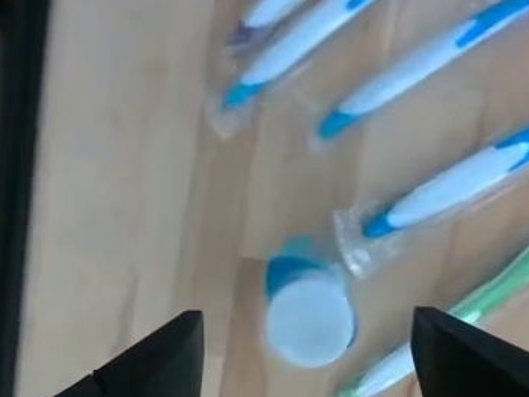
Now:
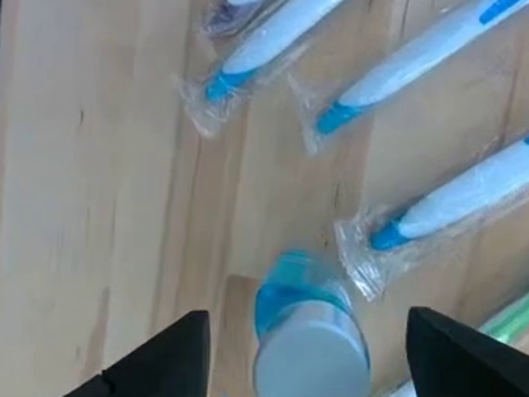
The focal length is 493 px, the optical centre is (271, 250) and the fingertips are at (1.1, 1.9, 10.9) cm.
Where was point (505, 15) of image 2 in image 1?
[478, 40]
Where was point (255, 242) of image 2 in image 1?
[265, 229]
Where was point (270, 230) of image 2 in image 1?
[278, 218]
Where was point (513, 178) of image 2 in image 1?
[484, 178]
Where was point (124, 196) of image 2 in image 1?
[152, 190]
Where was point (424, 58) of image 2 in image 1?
[409, 75]
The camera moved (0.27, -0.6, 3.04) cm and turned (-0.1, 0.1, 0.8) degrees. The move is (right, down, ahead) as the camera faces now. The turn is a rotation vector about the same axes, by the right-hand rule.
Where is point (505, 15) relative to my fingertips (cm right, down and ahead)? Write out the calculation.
Same point in image 1: (478, 40)
Lens distortion: small
Corrected for the turn = (478, 40) rotated by (0.1, -0.1, -0.8) degrees = (474, 36)
Parallax in x = 474 - 505 = -31 px
Pixels from centre = 474 - 271 = 203 px
Depth = (focal length · move right - pixels from centre · move ahead) / parallax = (493 · 0.27 - 203 · 3.04) / (-31) = (133.11 - 617.12) / (-31) = -484.01 / (-31) = 15.6 cm
Right of the camera = (x - centre x) · depth / focal length = (505 - 271) · 15.6 / 493 = 7.4 cm
Down from the camera = (y - centre y) · depth / focal length = (15 - 250) · 15.6 / 493 = -7.4 cm
Offset = (right, down, depth) - fingertips = (7.4, -7.4, 15.6) - (1.1, 1.9, 10.9) = (6.3, -9.3, 4.7) cm
Between the fingers? no
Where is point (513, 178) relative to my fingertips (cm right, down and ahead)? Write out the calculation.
Same point in image 1: (484, 178)
Lens distortion: small
Corrected for the turn = (484, 178) rotated by (0.1, -0.1, -0.8) degrees = (482, 174)
Parallax in x = 482 - 513 = -31 px
Pixels from centre = 482 - 271 = 211 px
Depth = (focal length · move right - pixels from centre · move ahead) / parallax = (493 · 0.27 - 211 · 3.04) / (-31) = (133.11 - 641.44) / (-31) = -508.33 / (-31) = 16.4 cm
Right of the camera = (x - centre x) · depth / focal length = (513 - 271) · 16.4 / 493 = 8.1 cm
Down from the camera = (y - centre y) · depth / focal length = (178 - 250) · 16.4 / 493 = -2.4 cm
Offset = (right, down, depth) - fingertips = (8.1, -2.4, 16.4) - (1.1, 1.9, 10.9) = (7.0, -4.3, 5.5) cm
Between the fingers? no
